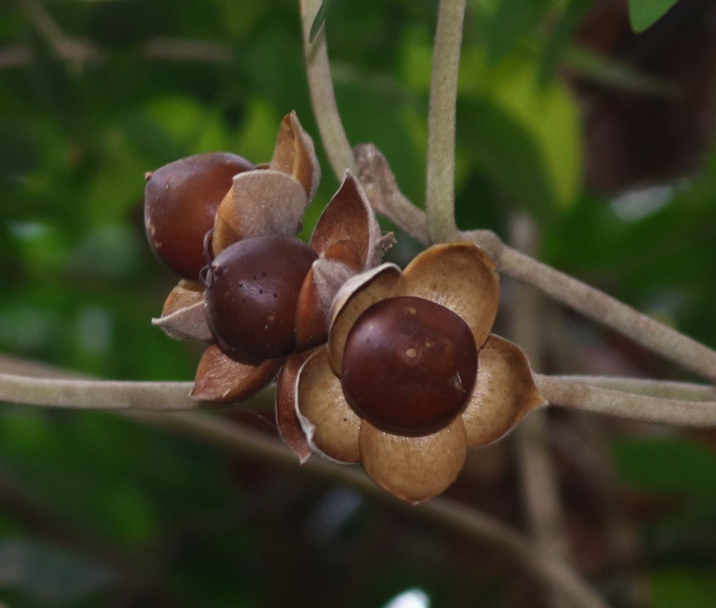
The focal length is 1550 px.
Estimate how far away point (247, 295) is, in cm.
16.9
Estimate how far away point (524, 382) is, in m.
0.17
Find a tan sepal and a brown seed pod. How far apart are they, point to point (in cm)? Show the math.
Tan sepal: at (500, 392), depth ≈ 17.3 cm
Brown seed pod: at (410, 366), depth ≈ 16.4 cm
Difference across the image ≈ 1.1 cm
Depth difference = 17.3 - 16.4 = 0.9 cm
Total distance = sqrt(difference across the image^2 + depth difference^2) = sqrt(1.1^2 + 0.9^2) = 1.4 cm
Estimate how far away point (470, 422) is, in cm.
17.5
